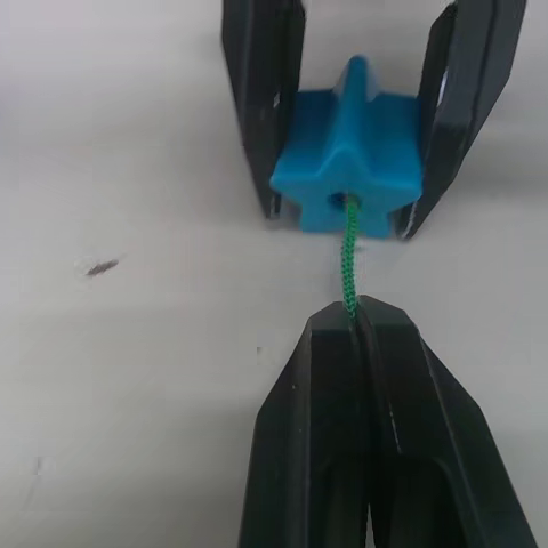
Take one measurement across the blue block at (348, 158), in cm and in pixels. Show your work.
True size: about 3.9 cm
Endpoints: (342, 228), (357, 57)
Size in the image = sqrt((357 - 342)^2 + (228 - 57)^2) = 172 px
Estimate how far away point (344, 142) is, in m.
0.09
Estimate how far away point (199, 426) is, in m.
0.09
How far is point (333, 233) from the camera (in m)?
0.11
